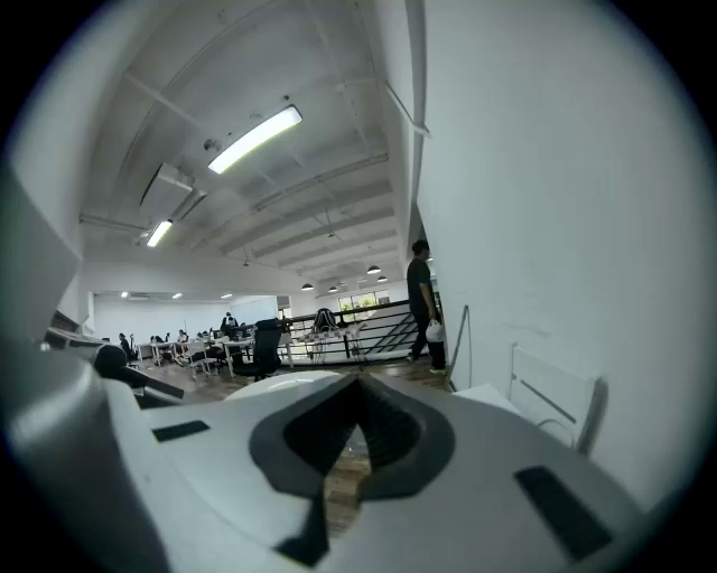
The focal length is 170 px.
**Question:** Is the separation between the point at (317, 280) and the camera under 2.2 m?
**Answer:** no

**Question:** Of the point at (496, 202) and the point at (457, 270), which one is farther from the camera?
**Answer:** the point at (457, 270)

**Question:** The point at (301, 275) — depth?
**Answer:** around 4.89 m

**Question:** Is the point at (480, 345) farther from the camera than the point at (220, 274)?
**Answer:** no

